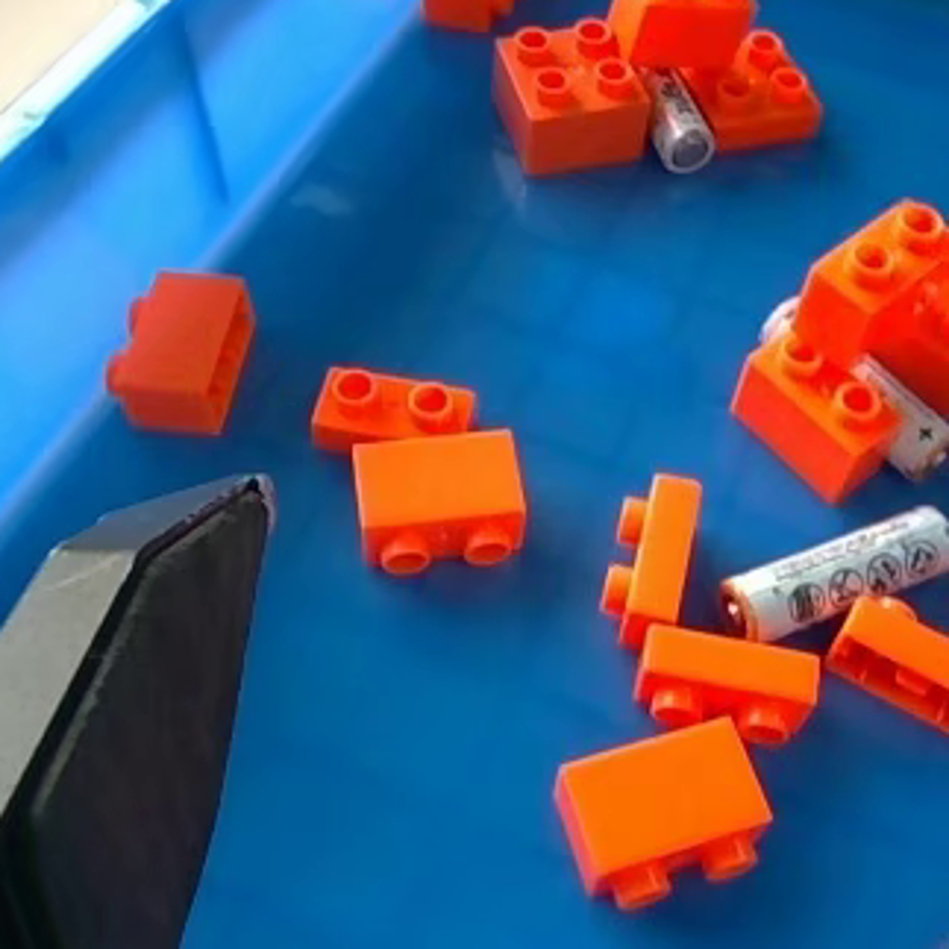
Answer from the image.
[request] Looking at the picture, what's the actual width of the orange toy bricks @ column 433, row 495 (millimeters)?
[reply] 29 millimeters.
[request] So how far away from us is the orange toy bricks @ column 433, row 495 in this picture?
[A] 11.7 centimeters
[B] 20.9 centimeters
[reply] B
